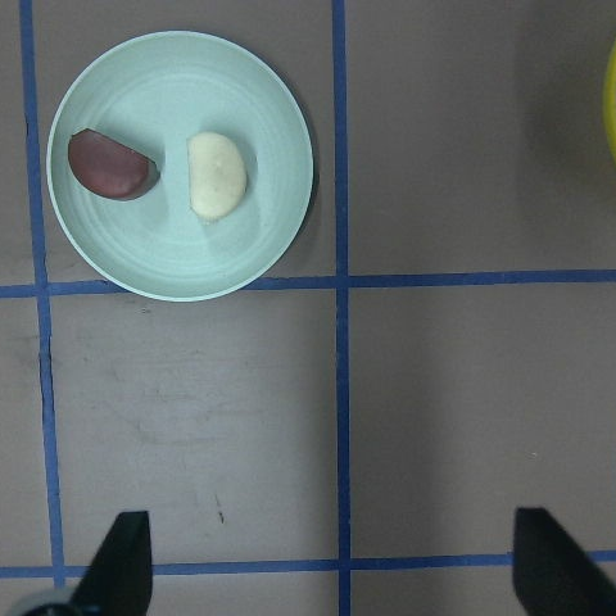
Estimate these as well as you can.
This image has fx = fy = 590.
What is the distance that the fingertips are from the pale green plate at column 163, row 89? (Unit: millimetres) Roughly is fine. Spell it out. three hundred ninety-two millimetres
